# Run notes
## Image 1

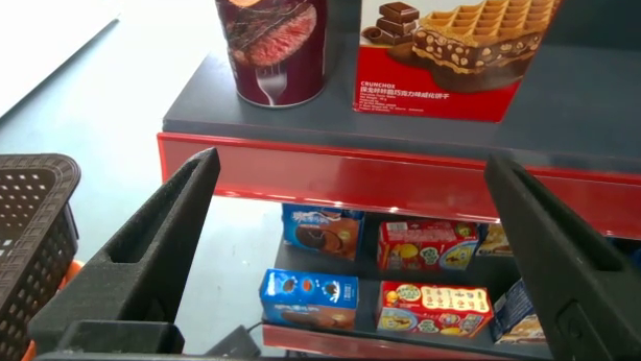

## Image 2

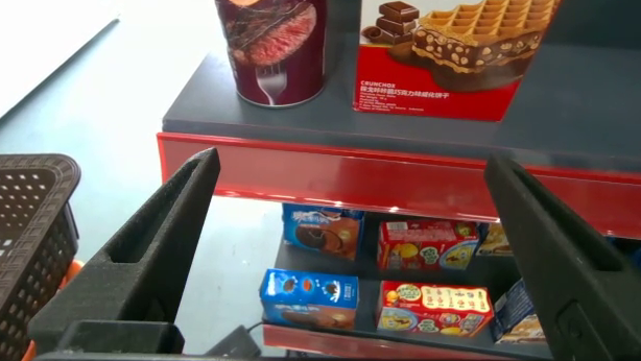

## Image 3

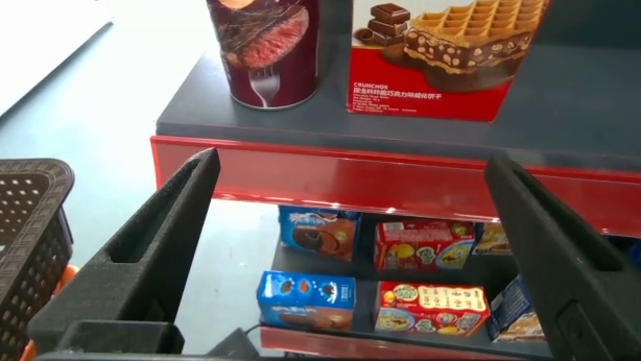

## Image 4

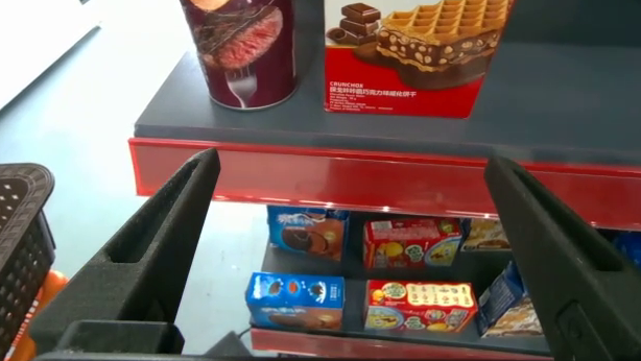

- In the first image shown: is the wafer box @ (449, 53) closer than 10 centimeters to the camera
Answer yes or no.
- no
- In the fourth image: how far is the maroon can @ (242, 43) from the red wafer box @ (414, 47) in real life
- 10.0 centimeters
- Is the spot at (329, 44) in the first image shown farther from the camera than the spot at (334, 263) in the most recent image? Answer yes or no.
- no
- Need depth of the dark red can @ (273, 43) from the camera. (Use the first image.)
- 20.4 centimeters
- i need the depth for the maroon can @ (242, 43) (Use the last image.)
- 20.5 centimeters
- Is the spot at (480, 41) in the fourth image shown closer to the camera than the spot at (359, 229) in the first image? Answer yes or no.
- yes
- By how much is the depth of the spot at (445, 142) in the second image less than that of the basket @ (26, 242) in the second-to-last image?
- 3.1 centimeters
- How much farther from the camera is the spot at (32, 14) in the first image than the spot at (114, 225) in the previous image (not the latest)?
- 39.3 centimeters
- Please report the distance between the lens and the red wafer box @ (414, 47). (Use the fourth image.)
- 19.3 centimeters
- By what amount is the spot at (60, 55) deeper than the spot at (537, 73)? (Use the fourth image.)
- 157.0 centimeters
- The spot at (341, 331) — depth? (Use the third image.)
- 50.7 centimeters
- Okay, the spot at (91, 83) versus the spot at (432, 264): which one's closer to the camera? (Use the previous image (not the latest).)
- the spot at (432, 264)
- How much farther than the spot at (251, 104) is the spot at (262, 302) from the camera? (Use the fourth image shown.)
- 23.6 centimeters
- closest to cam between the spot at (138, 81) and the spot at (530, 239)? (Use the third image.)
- the spot at (530, 239)
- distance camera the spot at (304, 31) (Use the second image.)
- 20.2 centimeters
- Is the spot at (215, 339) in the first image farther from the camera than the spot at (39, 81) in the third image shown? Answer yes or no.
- no
